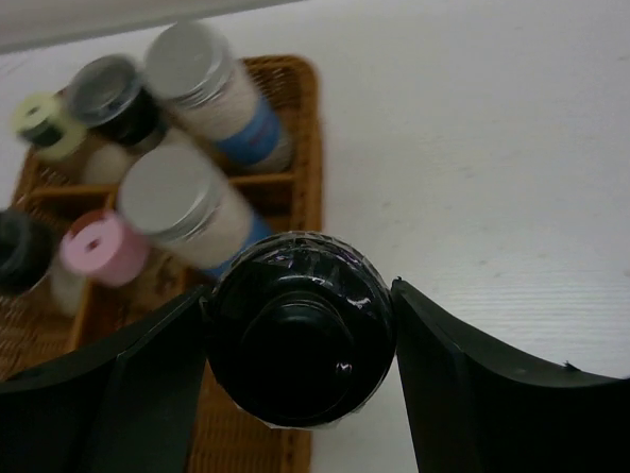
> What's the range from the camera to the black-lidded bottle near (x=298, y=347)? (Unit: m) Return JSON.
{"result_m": 0.110}
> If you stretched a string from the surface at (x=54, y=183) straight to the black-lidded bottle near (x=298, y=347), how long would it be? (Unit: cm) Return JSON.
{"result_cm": 41.5}
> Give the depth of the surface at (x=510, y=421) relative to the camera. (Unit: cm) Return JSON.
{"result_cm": 5.7}
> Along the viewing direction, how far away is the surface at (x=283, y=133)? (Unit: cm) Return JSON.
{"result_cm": 37.3}
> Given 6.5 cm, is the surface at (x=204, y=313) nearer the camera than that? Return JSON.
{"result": false}
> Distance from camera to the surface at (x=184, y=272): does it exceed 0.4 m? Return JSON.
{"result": false}
